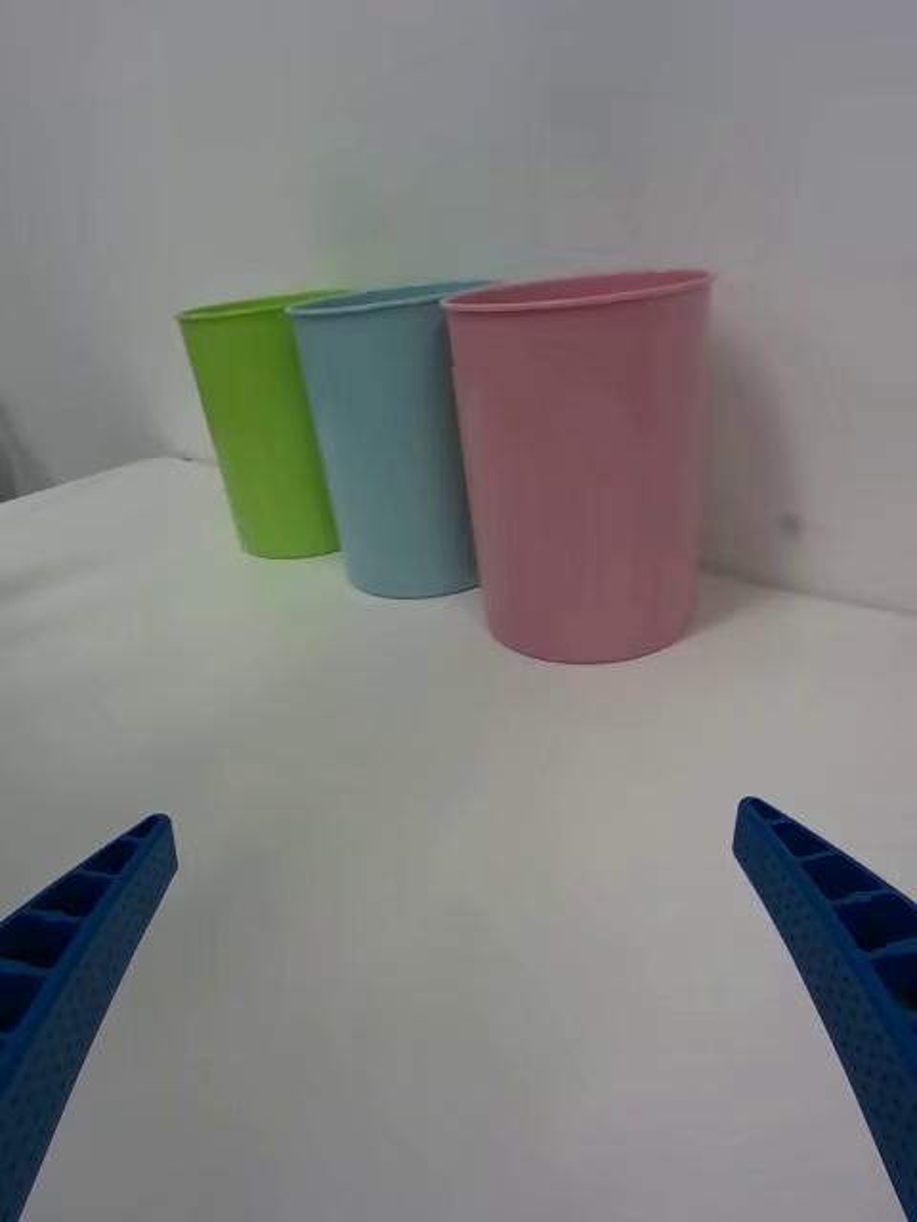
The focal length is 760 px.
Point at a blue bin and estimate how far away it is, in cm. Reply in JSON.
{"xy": [381, 388], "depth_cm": 52.6}
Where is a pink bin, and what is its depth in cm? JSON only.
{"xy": [583, 434], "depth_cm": 42.0}
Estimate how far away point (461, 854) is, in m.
0.35
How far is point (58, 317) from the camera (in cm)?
123.1
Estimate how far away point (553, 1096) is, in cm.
25.0
